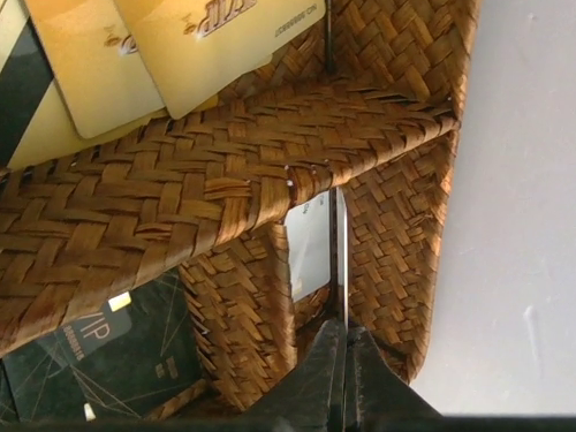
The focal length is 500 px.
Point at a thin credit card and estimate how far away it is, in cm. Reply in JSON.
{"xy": [101, 75], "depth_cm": 15.9}
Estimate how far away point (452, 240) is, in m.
0.250
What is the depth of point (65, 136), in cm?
16.1
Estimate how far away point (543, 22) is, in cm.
17.2
